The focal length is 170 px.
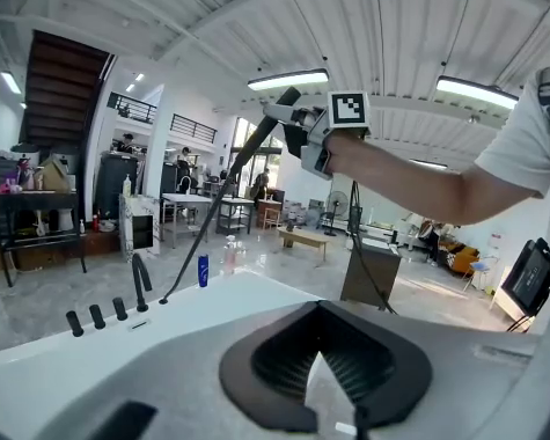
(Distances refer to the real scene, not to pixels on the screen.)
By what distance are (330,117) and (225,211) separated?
12.903ft

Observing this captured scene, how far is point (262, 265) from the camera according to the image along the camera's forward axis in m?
2.683

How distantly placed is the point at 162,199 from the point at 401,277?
14.634 ft

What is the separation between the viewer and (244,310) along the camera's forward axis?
0.850 metres

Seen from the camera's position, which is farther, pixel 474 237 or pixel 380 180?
pixel 474 237

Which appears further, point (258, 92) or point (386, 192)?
point (258, 92)

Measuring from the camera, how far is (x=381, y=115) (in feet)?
8.580

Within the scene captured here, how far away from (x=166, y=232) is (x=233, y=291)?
2.889 metres

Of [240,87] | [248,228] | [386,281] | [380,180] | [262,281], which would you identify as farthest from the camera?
[248,228]

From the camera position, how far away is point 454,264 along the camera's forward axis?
2.573 meters

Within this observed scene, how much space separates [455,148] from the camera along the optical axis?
254.0cm

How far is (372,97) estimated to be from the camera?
2138 millimetres

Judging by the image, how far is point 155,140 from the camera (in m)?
2.386

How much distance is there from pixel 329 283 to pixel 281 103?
242.4 centimetres

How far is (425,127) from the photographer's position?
239.0 centimetres

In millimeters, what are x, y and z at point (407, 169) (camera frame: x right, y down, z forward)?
(224, -90, 241)

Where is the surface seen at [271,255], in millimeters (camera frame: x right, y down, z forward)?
(-71, 638, 3160)

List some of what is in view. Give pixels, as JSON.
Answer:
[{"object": "hose", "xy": [209, 220]}]
